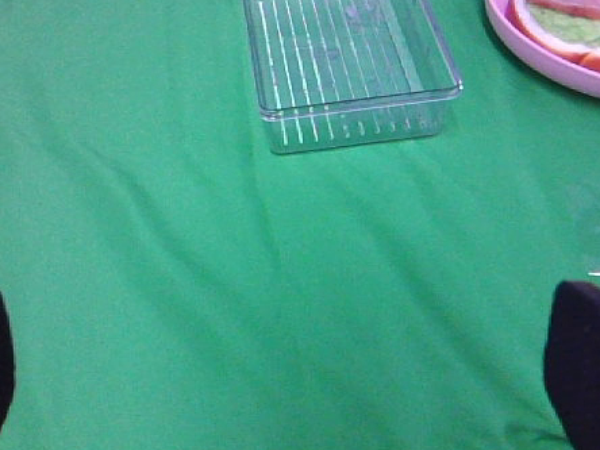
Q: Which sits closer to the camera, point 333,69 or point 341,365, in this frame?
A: For point 333,69 versus point 341,365, closer to the camera is point 341,365.
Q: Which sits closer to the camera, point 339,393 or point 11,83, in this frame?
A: For point 339,393 versus point 11,83, closer to the camera is point 339,393.
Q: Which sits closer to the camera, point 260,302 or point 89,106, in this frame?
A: For point 260,302 versus point 89,106, closer to the camera is point 260,302.
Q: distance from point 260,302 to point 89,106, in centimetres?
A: A straight line from point 260,302 to point 89,106 would be 20.6cm long.
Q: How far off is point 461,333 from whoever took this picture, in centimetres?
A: Point 461,333 has a depth from the camera of 38.3cm.
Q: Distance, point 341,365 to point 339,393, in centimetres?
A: The 3D distance between point 341,365 and point 339,393 comes to 1.5cm.
